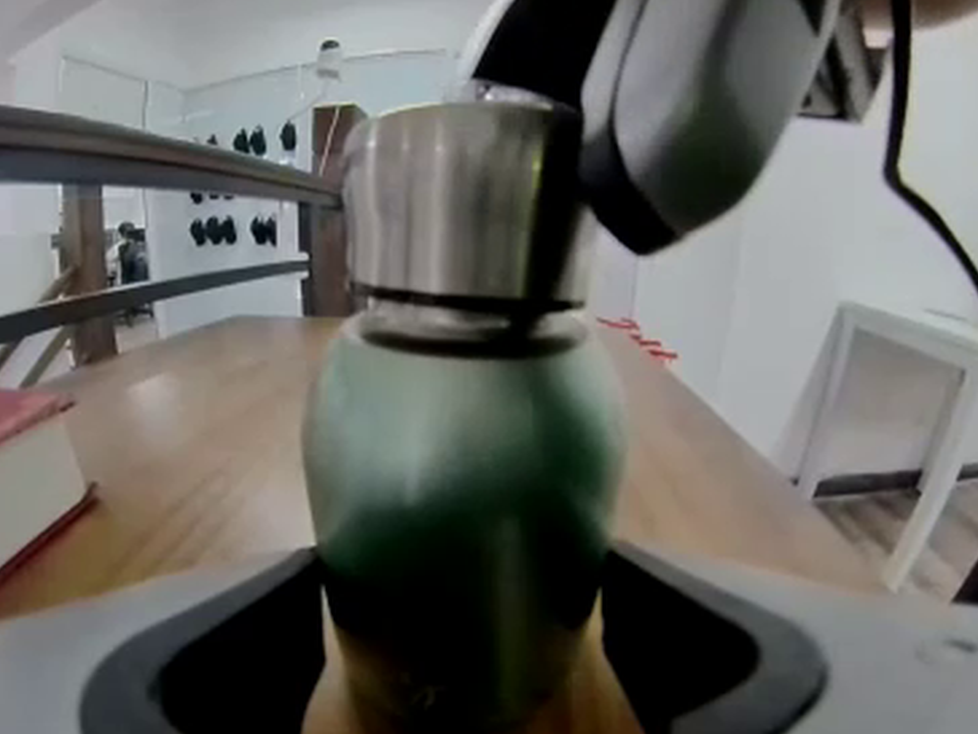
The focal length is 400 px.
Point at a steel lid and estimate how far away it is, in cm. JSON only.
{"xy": [455, 213], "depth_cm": 6.9}
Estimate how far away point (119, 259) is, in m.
2.845
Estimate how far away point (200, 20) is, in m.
2.595
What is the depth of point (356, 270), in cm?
8.5
